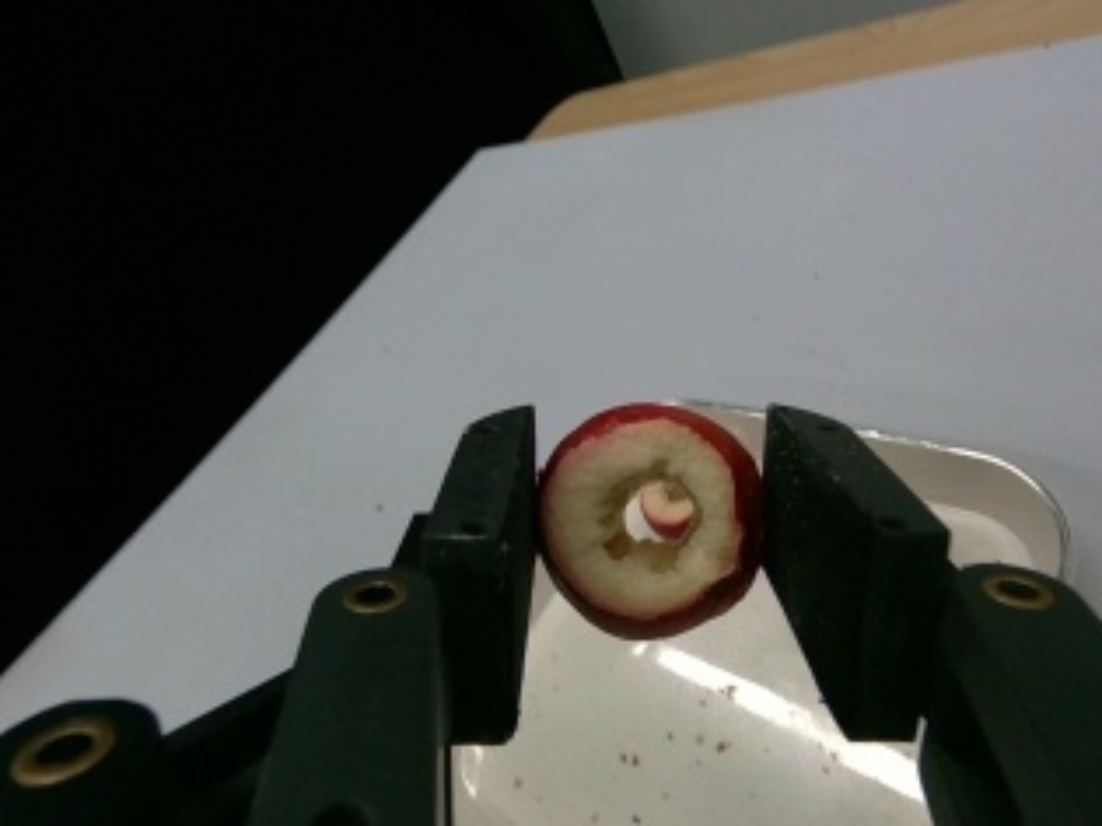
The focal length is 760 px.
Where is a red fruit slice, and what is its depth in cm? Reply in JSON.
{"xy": [599, 568], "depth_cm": 8.2}
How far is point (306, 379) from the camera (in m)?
0.506
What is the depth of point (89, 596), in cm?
46.8
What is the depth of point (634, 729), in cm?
20.9
